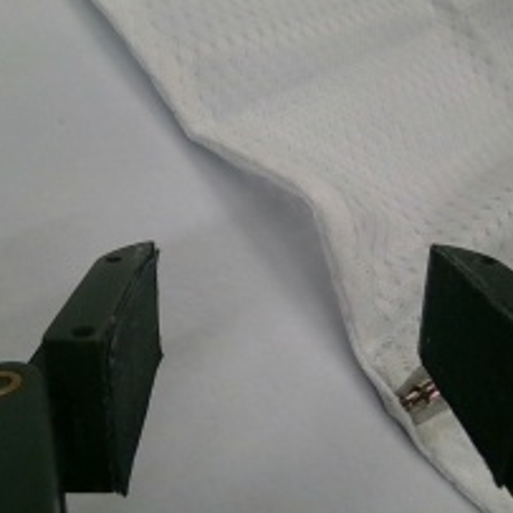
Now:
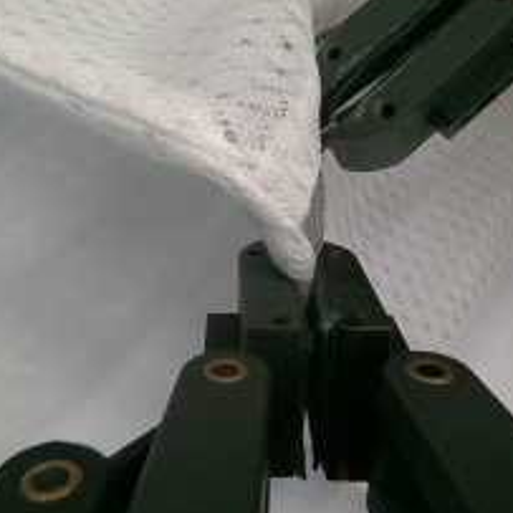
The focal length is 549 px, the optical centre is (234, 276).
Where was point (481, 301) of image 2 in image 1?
out of view
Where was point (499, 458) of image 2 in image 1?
on the gripper
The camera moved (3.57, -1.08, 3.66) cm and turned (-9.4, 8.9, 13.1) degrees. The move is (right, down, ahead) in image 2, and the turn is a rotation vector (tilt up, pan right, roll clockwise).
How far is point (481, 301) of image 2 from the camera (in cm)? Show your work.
Match in image 1: out of view, so can't triangulate
Depth by eye ≈ 16.6 cm
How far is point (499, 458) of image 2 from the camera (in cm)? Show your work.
Match in image 1: it moves with the camera, so can't triangulate
Depth by eye ≈ 5.3 cm
